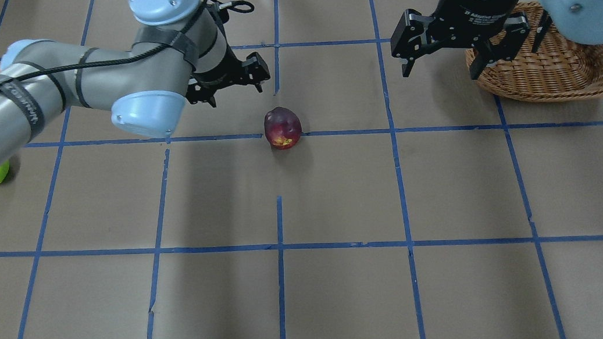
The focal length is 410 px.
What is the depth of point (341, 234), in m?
0.789
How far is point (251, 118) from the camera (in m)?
0.904
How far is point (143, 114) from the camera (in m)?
0.450
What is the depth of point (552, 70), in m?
0.900
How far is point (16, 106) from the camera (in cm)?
40.8
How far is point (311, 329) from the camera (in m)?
0.721
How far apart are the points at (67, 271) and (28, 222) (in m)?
0.139
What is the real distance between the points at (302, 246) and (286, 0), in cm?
61.9
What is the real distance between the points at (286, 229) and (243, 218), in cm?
8.7
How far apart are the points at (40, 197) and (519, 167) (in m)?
0.994
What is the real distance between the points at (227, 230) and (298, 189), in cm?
16.4
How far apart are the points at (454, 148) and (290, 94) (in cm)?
36.7
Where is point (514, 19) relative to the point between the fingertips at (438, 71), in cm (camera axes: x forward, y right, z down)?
-9.4, 4.8, -4.4
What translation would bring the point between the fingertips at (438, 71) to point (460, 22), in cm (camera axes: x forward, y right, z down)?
-12.6, -2.9, -3.1
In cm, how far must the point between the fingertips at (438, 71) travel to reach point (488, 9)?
15.7
